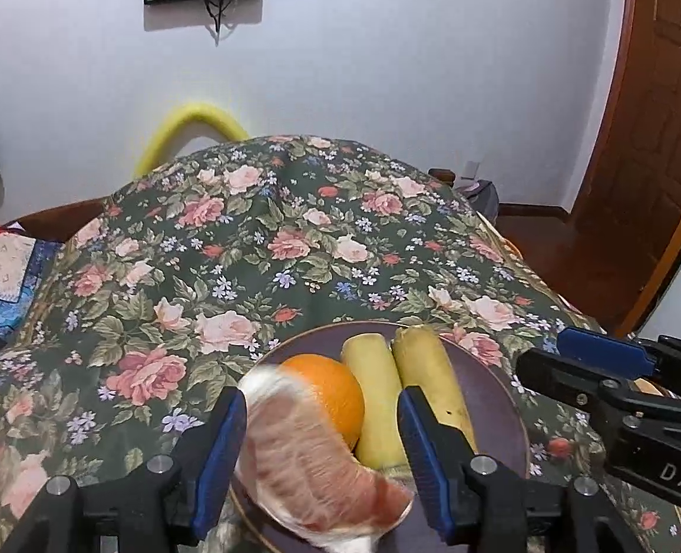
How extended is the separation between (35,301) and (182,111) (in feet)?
3.332

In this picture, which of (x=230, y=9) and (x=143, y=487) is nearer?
(x=143, y=487)

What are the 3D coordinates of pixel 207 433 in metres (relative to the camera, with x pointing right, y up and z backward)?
(-0.035, -0.041, -0.085)

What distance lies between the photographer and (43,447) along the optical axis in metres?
0.153

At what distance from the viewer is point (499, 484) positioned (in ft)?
0.215

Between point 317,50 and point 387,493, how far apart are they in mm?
1387

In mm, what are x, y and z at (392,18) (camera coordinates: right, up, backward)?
(211, 1010, -1143)

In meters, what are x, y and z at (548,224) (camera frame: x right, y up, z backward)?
(1.307, 0.348, -1.997)

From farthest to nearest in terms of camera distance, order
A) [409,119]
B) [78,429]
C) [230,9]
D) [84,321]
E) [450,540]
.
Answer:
[409,119] > [230,9] > [84,321] > [78,429] > [450,540]

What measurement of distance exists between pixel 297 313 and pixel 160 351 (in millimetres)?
122

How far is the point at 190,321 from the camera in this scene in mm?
297

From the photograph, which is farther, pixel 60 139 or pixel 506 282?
pixel 60 139

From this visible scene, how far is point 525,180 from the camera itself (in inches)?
73.16

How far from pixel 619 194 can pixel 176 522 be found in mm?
2315

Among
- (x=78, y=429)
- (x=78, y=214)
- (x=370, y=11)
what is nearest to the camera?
(x=78, y=429)

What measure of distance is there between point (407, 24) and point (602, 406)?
1.512 m

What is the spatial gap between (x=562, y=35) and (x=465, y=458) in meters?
2.121

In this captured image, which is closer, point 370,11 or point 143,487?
point 143,487

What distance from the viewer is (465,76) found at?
4.509ft

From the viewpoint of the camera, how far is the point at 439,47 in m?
1.263

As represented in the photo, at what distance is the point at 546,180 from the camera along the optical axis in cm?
190.0

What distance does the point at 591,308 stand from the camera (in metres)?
1.406

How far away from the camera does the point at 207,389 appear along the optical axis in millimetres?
227
